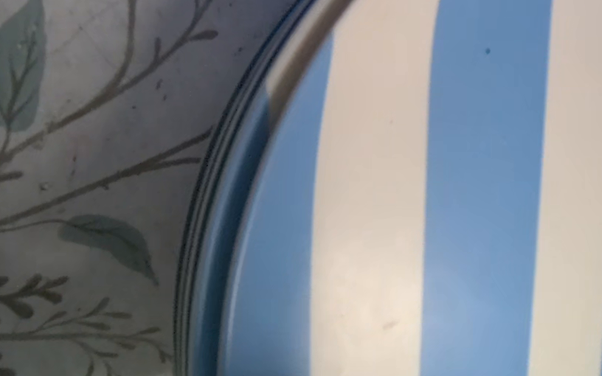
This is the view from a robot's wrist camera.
(1) Let me know the depth of the surface at [33, 8]. Tell me briefly.
Solution: Roughly 10.9 cm.
(2) What's the depth of the surface at [391, 301] in this frame? Answer in a sentence.
Solution: The camera is 10.9 cm from the surface at [391, 301].
(3) Need depth of the surface at [105, 192] from the camera. Answer in a sentence.
Solution: I'd estimate 12.0 cm.
(4) How far is the surface at [105, 192] to the surface at [337, 196]? Answer in a sentence.
Solution: My estimate is 5.9 cm.
(5) Give me the range from the camera to the surface at [337, 196]. Answer in a sentence.
Solution: The camera is 9.9 cm from the surface at [337, 196].
(6) What distance is the surface at [524, 290] from the camera at? Tell me briefly.
Solution: 12.7 cm.
